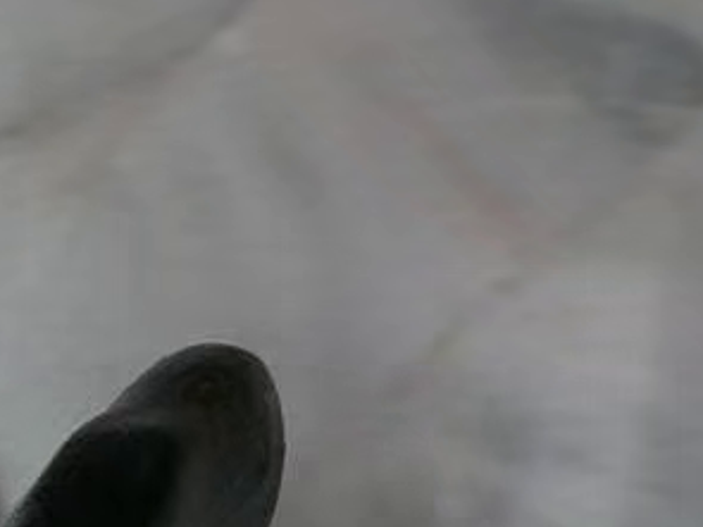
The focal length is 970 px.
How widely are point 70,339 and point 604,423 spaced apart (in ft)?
1.188

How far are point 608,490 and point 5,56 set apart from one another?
546mm

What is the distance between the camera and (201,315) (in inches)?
25.83

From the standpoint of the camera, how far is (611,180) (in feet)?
2.148

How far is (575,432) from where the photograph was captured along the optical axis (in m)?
0.599

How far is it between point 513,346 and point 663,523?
0.477 feet

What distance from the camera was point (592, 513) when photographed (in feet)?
1.924

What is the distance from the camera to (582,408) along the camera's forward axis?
602 mm

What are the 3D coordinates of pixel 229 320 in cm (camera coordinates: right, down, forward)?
(-8.0, 3.9, 65.1)

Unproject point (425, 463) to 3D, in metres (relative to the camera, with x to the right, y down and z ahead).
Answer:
(0.048, 0.129, 0.610)

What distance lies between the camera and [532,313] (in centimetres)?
62.1

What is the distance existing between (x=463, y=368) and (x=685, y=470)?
0.155m

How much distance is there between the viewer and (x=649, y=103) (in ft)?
2.289

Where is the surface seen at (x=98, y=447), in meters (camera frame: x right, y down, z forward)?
(-0.020, 0.015, 0.077)

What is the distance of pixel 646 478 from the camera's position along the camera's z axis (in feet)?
1.922

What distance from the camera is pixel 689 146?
679 mm
